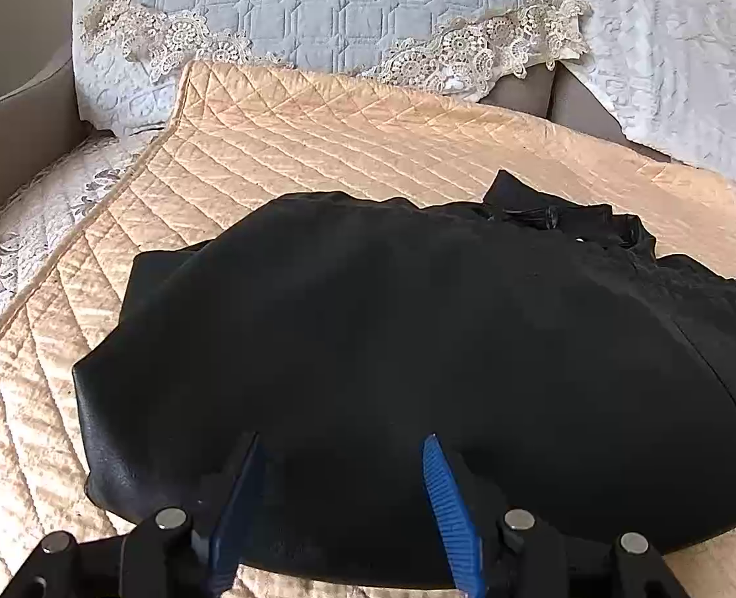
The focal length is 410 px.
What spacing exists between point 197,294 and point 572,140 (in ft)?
1.808

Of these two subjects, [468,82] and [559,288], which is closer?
[559,288]

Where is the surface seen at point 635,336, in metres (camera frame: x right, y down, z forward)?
(0.141, 0.017, 0.180)

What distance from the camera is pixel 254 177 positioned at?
0.341 m

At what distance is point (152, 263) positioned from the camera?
8.17 inches

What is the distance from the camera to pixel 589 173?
494mm

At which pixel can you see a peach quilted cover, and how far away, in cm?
(315, 146), 40.0 cm

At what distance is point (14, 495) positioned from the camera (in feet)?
0.358

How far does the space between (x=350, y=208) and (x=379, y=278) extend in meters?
0.069

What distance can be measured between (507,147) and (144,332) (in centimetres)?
48.8

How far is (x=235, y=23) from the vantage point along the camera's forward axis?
42.4 cm

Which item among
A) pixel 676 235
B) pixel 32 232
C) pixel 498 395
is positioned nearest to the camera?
pixel 498 395

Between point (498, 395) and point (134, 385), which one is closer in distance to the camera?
point (134, 385)

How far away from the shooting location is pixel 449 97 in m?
0.485

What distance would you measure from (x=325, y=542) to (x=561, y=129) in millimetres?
592

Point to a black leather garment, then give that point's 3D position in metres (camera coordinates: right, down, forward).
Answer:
[447,357], at (0.033, 0.024, 0.164)

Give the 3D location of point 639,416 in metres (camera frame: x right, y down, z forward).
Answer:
(0.122, 0.048, 0.146)

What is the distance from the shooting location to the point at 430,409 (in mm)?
147

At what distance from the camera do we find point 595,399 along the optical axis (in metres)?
0.153
